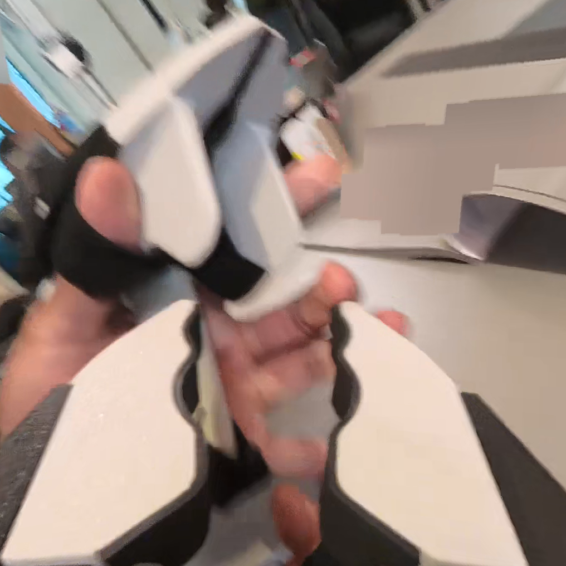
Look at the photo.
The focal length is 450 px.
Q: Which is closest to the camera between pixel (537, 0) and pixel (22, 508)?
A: pixel (22, 508)
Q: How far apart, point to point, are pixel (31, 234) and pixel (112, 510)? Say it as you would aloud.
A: one hundred twenty-four millimetres
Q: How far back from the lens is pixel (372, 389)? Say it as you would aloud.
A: ninety-two millimetres
